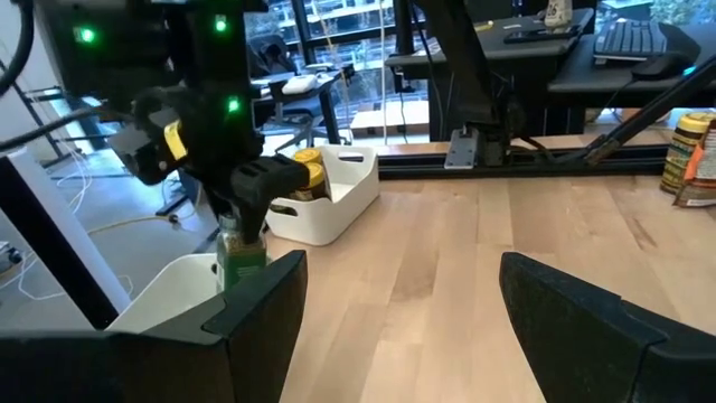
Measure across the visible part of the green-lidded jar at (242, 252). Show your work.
True span ≈ 4.8 cm
Endpoints: (217, 252), (265, 252)
Span in pixels = 265 - 217 = 48 px
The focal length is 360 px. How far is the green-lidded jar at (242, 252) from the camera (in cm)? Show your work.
Depth = focal length × true span / span in pixels = 360 × 4.8 / 48 = 36.0 cm
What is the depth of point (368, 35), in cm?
327.3
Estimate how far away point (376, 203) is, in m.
0.620
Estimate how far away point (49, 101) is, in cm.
366.2
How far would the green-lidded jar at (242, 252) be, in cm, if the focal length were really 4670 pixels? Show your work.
Depth = focal length × true span / span in pixels = 4670 × 4.8 / 48 = 467.0 cm
